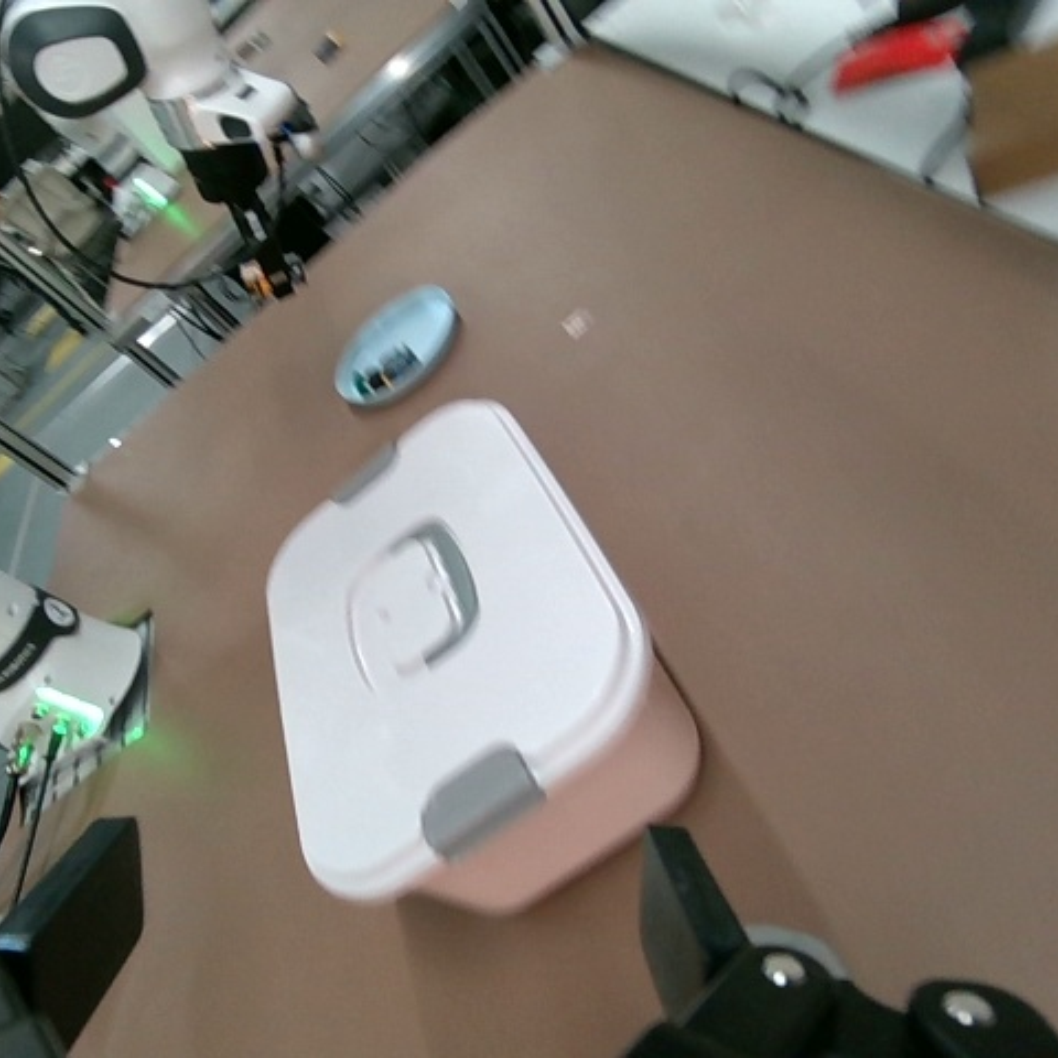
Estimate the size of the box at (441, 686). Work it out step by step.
Actual span ≈ 32.5 cm
Opposite edges: (326, 503), (564, 883)
Span in pixels = √((564 - 326)² + (883 - 503)²) = 448 px
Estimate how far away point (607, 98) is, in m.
1.162
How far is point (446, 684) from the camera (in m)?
0.493
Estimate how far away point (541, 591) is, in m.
0.490
